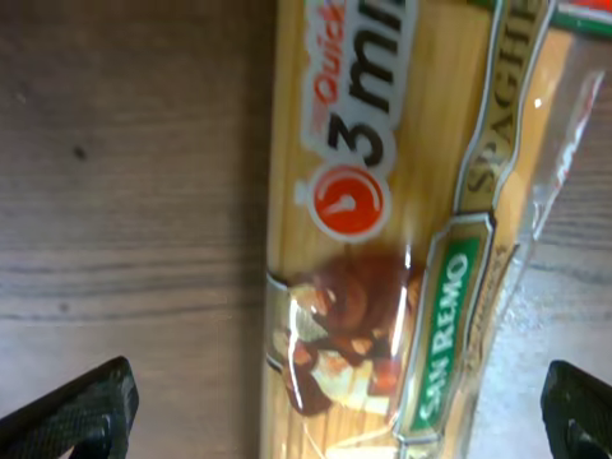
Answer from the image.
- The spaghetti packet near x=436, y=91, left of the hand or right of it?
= right
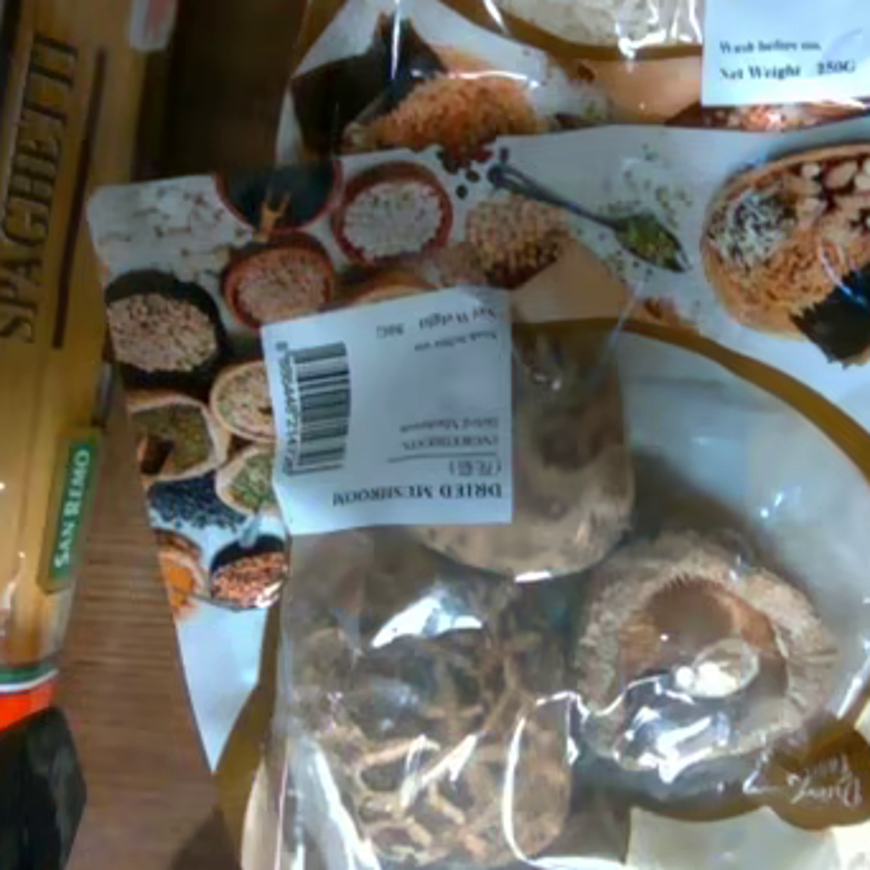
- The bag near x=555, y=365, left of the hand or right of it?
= right
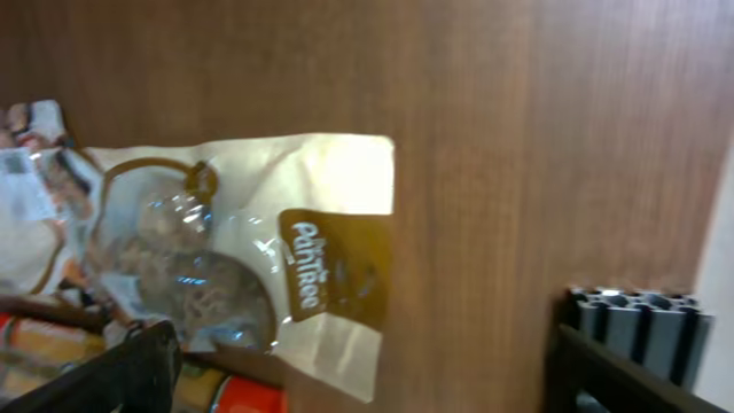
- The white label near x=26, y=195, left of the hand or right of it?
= left
